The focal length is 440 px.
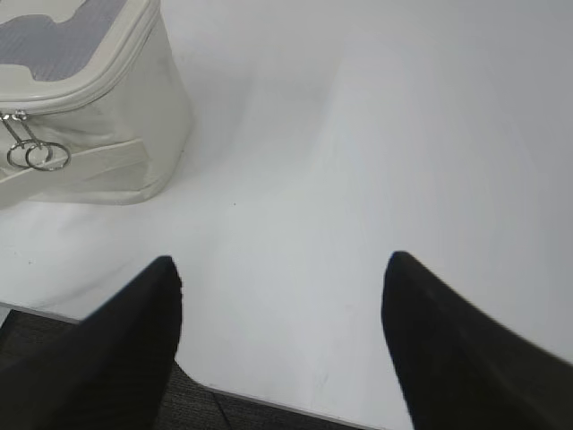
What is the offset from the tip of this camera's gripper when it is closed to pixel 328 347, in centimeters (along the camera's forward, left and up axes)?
(21.7, -3.2, -8.8)

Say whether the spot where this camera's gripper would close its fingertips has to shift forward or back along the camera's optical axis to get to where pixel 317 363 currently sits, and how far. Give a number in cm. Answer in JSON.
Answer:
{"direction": "forward", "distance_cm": 21.1}

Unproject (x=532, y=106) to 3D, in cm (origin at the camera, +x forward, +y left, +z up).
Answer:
(47.0, -25.8, 9.8)

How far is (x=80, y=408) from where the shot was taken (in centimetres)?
6.4

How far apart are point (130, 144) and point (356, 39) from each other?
0.32 m

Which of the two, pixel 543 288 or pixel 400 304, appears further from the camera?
pixel 543 288

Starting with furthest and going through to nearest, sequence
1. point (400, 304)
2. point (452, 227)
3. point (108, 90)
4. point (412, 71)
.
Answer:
1. point (412, 71)
2. point (452, 227)
3. point (108, 90)
4. point (400, 304)

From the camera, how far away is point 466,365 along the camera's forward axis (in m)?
0.07

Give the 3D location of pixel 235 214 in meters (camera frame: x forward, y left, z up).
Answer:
(0.409, 0.049, -0.015)

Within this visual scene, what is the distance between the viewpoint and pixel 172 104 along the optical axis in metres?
0.41

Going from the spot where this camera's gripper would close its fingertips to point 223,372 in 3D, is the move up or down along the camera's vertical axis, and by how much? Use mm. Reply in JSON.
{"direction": "down", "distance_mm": 105}

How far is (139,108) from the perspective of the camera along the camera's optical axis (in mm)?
355

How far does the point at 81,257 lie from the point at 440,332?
37.4 cm

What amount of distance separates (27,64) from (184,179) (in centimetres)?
16.6

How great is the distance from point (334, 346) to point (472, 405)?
28.0cm

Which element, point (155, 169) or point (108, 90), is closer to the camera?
point (108, 90)

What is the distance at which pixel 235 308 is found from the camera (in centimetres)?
35.9

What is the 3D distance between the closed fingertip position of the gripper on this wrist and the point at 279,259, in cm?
26.2

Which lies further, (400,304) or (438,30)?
(438,30)

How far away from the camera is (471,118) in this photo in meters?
0.46

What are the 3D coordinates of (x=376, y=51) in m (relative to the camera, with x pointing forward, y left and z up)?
(0.529, -0.106, 0.177)

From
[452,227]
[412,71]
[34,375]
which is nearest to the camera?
[34,375]

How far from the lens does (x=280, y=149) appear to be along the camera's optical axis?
1.478ft

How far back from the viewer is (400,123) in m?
0.46

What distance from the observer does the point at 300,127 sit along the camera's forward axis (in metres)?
0.47

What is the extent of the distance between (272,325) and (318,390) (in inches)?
2.30

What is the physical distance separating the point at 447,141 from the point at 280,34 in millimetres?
250
